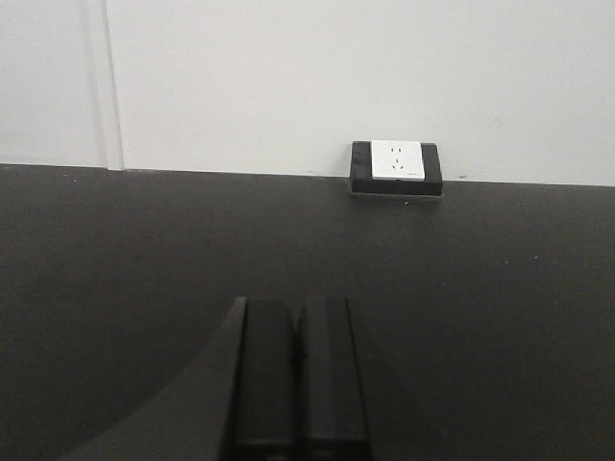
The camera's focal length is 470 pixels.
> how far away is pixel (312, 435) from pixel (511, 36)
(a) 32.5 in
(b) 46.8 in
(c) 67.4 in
a
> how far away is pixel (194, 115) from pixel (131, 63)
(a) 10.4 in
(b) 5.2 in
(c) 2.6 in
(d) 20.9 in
b
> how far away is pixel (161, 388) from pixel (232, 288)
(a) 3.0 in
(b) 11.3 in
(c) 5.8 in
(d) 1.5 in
c
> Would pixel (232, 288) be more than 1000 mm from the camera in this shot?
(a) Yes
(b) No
b
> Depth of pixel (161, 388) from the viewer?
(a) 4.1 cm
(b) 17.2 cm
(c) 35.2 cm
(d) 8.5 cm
c
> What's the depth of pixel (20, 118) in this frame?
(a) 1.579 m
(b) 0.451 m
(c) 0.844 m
c
